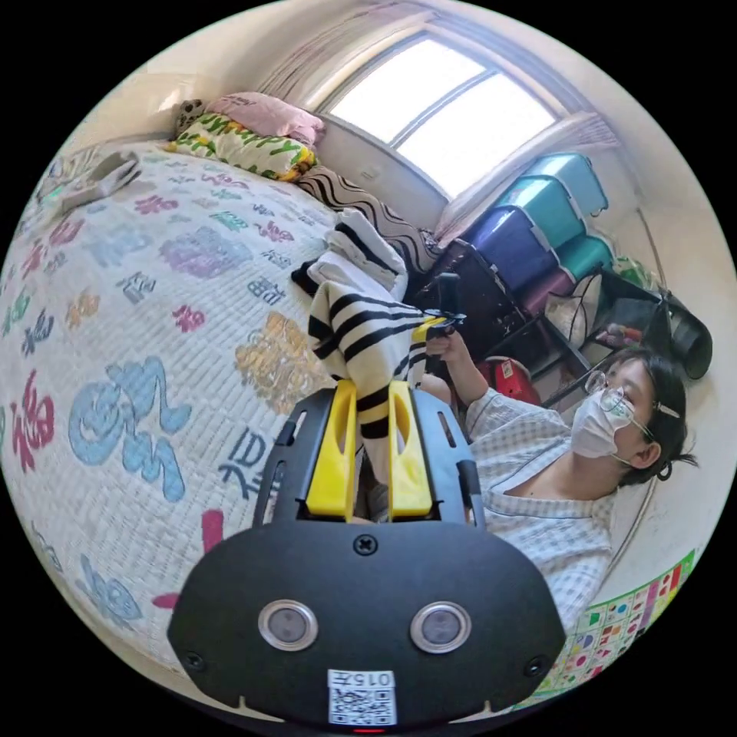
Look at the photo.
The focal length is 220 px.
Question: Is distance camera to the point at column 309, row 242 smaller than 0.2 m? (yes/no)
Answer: no

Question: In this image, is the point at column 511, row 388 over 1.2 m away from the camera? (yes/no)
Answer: no

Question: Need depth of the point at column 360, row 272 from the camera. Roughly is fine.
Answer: 0.53 m

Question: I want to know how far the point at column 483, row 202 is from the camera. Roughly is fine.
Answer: 0.99 m

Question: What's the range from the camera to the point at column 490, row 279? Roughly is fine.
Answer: 0.92 m

